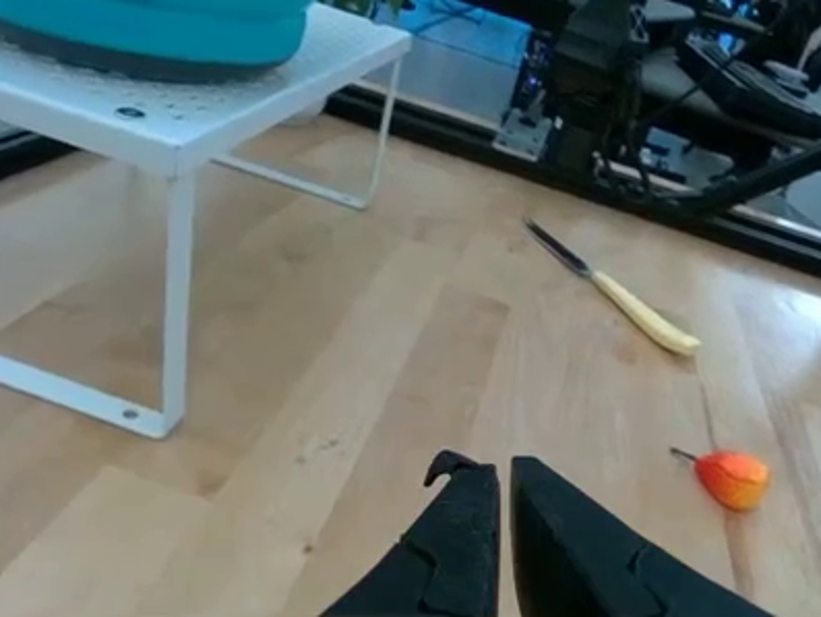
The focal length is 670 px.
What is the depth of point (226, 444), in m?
0.305
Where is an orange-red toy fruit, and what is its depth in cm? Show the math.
Position in the image: (733, 473)
Edges: (732, 452), (732, 508)
Size in the image = 508 - 452 = 56 px
Actual size ≈ 3.0 cm
Distance from the camera = focal length × actual size / size in the image = 670 × 3.0 / 56 = 35.9 cm
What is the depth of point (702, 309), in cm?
56.2
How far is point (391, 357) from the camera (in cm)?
39.3
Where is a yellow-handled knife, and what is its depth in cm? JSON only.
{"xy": [669, 336], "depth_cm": 48.0}
